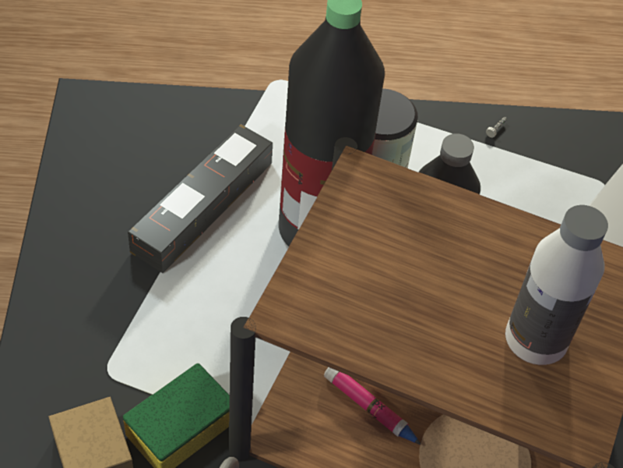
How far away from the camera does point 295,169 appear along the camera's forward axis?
1068 mm

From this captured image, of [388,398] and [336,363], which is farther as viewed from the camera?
[388,398]

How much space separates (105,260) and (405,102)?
1.159 feet

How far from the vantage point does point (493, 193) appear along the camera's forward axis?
1232 mm

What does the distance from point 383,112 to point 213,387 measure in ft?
1.111

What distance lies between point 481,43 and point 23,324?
5.677ft

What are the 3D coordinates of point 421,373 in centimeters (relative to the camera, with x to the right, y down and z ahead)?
(8.4, 10.6, 83.8)

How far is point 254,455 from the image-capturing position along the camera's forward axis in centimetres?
101.6

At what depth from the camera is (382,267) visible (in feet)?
2.942

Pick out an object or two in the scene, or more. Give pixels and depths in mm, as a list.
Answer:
- box [200,198]: 1153 mm
- bottle [558,287]: 771 mm

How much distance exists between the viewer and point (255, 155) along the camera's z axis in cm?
119.4

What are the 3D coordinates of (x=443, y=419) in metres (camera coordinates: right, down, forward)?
(0.125, 0.175, 1.042)

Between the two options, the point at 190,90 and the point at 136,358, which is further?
the point at 190,90

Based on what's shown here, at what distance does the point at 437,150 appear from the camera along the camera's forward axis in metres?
1.266

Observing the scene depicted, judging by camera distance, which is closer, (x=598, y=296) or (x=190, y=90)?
(x=598, y=296)

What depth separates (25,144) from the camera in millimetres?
2304

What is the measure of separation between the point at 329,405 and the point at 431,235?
222 mm

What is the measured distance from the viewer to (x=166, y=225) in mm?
1129
